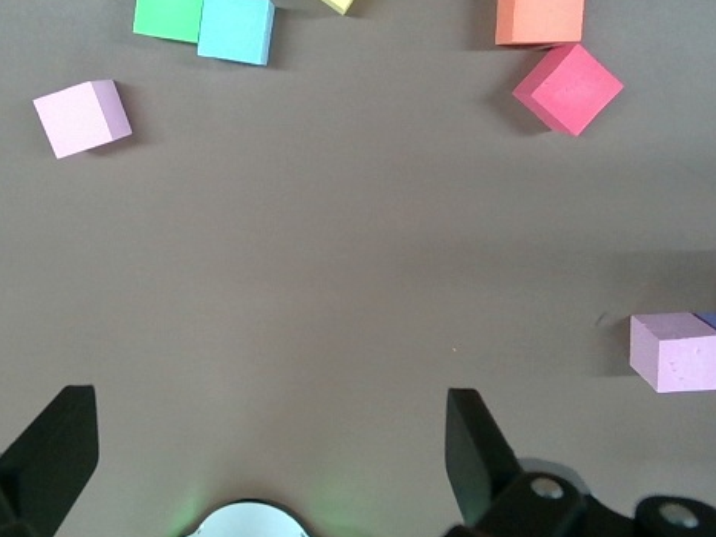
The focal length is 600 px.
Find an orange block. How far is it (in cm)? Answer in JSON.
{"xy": [540, 3], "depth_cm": 52.7}
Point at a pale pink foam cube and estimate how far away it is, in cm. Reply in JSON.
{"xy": [83, 115], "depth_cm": 56.4}
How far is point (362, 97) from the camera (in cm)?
61.0
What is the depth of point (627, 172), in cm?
61.6
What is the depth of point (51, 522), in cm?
12.4
